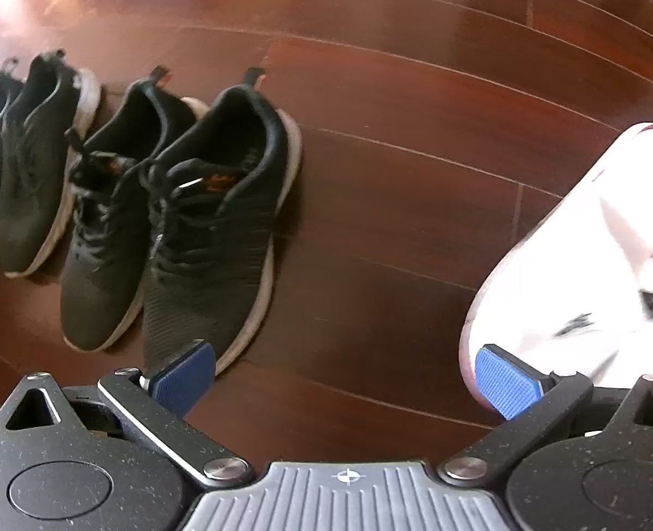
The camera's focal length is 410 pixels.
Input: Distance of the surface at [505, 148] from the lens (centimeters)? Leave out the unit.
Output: 39
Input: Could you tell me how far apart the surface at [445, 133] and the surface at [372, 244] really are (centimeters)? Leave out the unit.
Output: 14
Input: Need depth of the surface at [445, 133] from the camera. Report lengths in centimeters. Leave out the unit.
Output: 39
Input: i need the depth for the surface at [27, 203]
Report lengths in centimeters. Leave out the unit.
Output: 34
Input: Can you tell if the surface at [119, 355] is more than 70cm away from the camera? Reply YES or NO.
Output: NO
